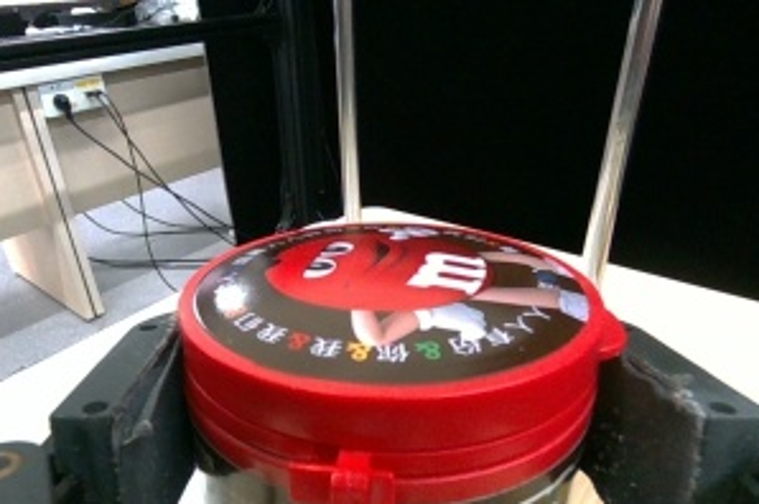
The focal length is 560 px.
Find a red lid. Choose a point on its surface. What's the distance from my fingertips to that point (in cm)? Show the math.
Where the fingertips would meet: pixel (381, 342), depth ~ 11.4 cm
Red lid: pixel (398, 344), depth ~ 7.2 cm
Ahead = object depth - fingertip depth = 7.2 - 11.4 = -4.2 cm
Right of the fingertips ~ -0.1 cm
Down from the fingertips ~ -0.2 cm
Distance = sqrt(ahead**2 + right**2 + down**2) = sqrt((-4.2)**2 + (-0.1)**2 + (-0.2)**2) = 4.2 cm
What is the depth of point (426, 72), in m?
1.121
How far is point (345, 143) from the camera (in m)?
0.348
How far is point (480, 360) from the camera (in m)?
0.069
